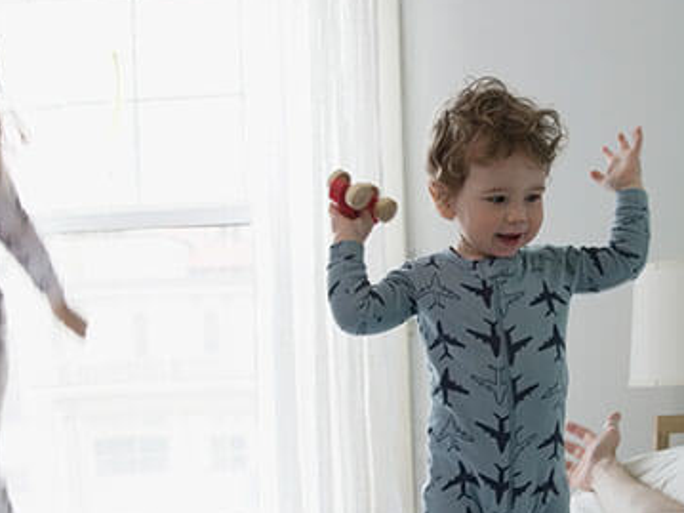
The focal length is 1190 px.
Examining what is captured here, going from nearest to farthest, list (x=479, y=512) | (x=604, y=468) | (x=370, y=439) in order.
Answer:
(x=479, y=512) < (x=604, y=468) < (x=370, y=439)

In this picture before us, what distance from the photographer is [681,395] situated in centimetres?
351

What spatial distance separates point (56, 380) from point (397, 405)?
3.66 feet

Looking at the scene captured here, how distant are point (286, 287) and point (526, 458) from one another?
1.95 m

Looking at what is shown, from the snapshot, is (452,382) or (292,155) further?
(292,155)

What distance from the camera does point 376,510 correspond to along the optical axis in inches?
140

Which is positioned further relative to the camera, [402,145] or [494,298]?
[402,145]

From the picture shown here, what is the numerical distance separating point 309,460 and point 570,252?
1.98 m

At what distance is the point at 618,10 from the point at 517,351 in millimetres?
2134

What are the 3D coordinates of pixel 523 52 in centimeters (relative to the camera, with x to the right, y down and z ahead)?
(55, -62, 360)

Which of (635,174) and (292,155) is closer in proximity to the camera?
(635,174)

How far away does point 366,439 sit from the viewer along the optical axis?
11.7 ft

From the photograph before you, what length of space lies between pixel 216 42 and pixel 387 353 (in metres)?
1.15

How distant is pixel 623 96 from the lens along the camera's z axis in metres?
3.56

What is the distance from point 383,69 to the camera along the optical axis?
3636 mm

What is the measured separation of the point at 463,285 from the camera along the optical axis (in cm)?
174

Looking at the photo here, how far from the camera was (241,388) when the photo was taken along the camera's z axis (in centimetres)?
387

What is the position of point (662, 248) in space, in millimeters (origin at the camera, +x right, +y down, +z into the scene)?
(956, -23, 3519)

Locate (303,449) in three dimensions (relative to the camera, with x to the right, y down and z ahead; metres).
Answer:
(-0.12, 0.58, 3.62)

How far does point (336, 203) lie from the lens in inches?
69.7

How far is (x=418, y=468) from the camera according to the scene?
3642 mm

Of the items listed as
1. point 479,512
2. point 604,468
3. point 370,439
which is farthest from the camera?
point 370,439

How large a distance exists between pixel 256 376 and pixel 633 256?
207 centimetres
